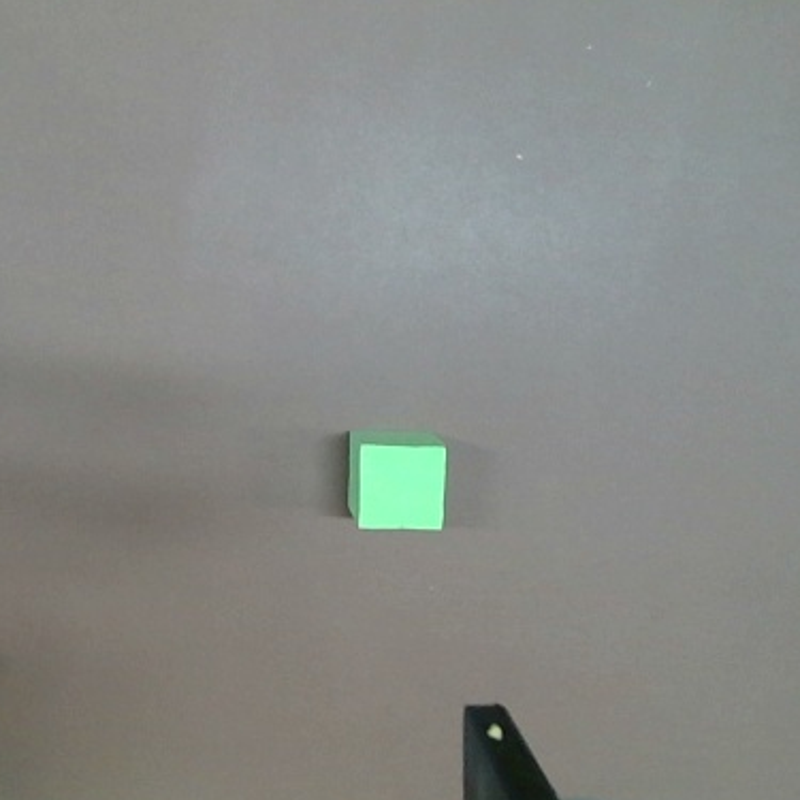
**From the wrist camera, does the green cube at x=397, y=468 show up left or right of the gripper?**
right

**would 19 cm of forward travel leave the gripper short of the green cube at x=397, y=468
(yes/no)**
yes

